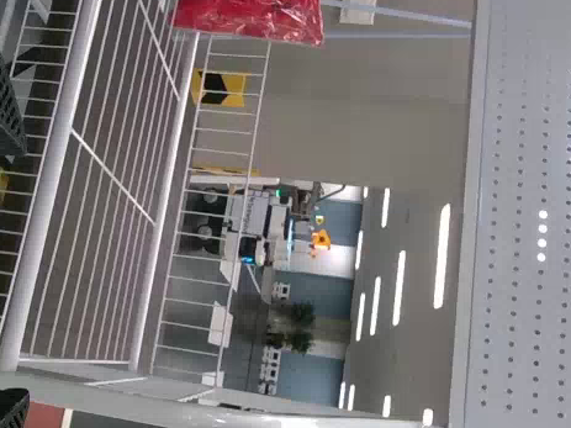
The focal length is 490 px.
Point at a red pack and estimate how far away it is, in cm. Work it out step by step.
Position in the image: (276, 8)
Edge pixels: (176, 11), (320, 11)
Apparent size = 320 - 176 = 144 px
Real size ≈ 15.8 cm
Distance from the camera = focal length · real size / apparent size = 490 · 15.8 / 144 = 53.8 cm
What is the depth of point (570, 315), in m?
0.503
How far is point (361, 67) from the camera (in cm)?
167.7
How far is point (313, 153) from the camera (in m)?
2.126
